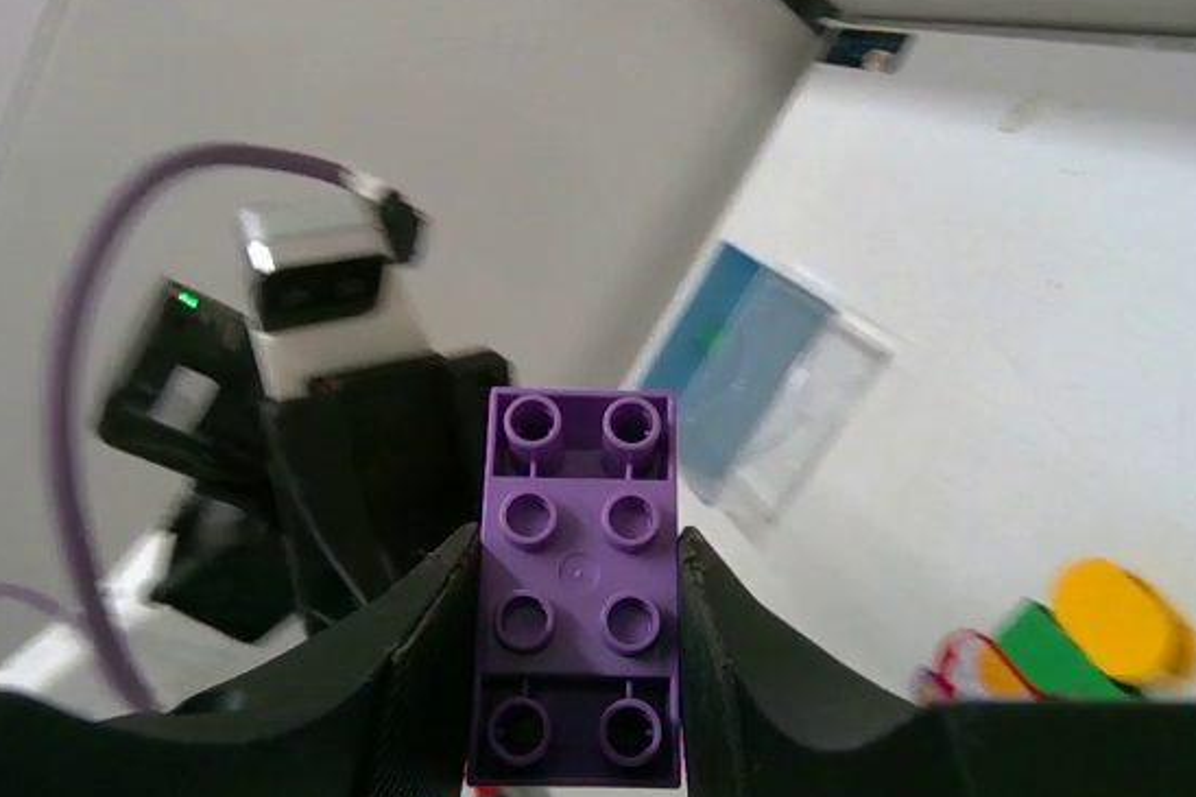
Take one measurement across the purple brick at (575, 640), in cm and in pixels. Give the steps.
True span ≈ 6.2 cm
Edge pixels: (575, 389), (575, 782)
Apparent span = 782 - 389 = 393 px
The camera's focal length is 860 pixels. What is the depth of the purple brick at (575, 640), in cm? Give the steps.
Depth = focal length · true span / apparent span = 860 · 6.2 / 393 = 13.6 cm
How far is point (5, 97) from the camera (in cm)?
61.7
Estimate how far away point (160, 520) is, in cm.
78.8
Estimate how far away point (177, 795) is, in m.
0.047
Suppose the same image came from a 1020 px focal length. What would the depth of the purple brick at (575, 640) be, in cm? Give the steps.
Depth = focal length · true span / apparent span = 1020 · 6.2 / 393 = 16.1 cm
